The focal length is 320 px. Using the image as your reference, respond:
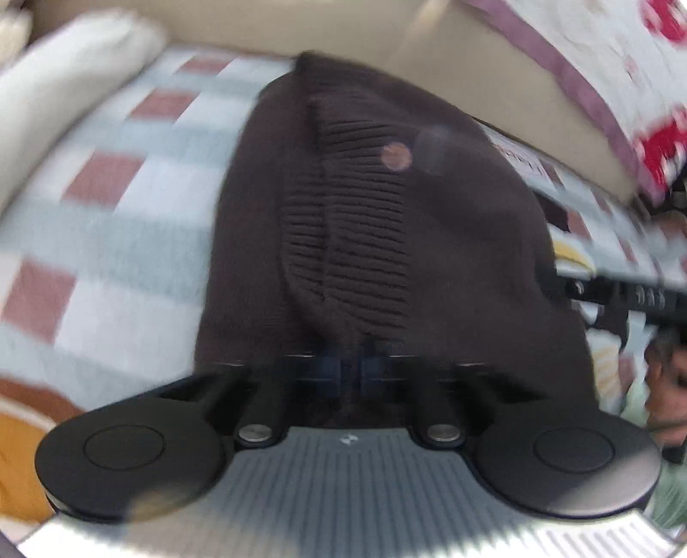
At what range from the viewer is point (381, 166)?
189 mm

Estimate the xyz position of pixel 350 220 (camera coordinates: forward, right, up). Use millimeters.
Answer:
(173, 1, 34)

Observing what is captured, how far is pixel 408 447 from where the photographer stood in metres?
0.061

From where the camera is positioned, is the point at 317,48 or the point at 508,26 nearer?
the point at 508,26

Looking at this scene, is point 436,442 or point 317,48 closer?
point 436,442

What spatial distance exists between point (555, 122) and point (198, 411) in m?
0.657

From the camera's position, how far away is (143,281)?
0.587 ft

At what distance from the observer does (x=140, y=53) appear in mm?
308

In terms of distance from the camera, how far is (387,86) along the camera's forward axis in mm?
218

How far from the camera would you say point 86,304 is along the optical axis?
6.16 inches

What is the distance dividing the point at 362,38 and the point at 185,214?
0.387 meters

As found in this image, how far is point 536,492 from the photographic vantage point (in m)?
0.044

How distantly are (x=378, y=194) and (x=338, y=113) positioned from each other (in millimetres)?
70

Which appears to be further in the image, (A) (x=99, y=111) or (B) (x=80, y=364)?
(A) (x=99, y=111)

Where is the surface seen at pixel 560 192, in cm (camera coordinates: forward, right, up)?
(48.7, 39.3, 16.6)

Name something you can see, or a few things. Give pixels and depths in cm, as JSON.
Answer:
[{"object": "checked bed cover", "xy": [107, 214], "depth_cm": 19.3}, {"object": "dark brown knit sweater", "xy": [387, 223], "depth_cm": 17.8}]

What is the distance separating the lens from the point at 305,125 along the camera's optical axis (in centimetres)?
20.0
